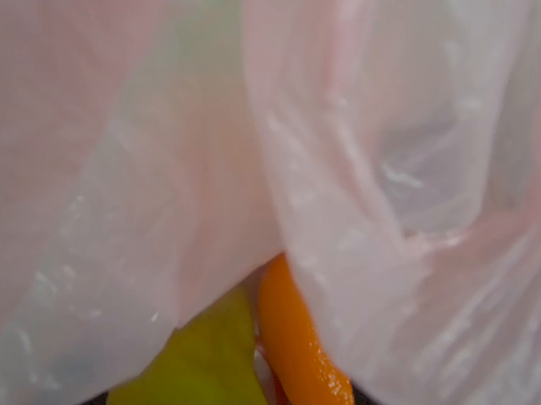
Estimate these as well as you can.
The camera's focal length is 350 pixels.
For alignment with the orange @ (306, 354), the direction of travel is right.
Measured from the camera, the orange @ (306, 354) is 13 cm away.
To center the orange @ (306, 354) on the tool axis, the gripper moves 3 cm right and 3 cm down.
